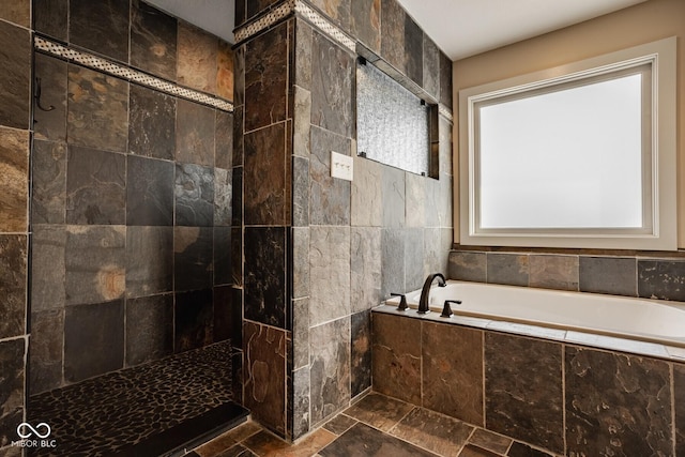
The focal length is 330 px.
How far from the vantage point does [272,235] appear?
155 centimetres

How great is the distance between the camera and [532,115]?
2.69 meters

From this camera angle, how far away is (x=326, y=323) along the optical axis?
65.4 inches

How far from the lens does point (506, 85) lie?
2711 millimetres

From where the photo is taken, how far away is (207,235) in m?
2.71

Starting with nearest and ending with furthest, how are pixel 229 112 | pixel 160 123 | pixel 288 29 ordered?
pixel 288 29, pixel 160 123, pixel 229 112

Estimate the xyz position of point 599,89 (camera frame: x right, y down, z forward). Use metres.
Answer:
(1.91, -1.03, 2.42)

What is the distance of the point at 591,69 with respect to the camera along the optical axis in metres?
2.39

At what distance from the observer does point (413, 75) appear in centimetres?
244

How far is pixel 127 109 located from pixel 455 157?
263cm

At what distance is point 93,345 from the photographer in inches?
80.5

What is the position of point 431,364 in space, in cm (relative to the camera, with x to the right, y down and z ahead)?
(47, 72, 173)

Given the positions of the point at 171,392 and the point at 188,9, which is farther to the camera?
the point at 188,9

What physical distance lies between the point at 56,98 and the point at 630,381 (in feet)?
10.4

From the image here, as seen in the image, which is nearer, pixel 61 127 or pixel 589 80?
pixel 61 127

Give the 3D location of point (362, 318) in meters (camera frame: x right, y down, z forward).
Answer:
(0.12, 0.52, 1.90)

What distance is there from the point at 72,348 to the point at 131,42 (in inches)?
79.5

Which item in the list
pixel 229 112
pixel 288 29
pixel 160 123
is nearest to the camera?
pixel 288 29

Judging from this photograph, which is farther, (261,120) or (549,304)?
(549,304)

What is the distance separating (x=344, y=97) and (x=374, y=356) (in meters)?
1.50

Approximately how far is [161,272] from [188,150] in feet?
3.16

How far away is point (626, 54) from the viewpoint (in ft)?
7.42

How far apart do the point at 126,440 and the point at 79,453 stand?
16cm
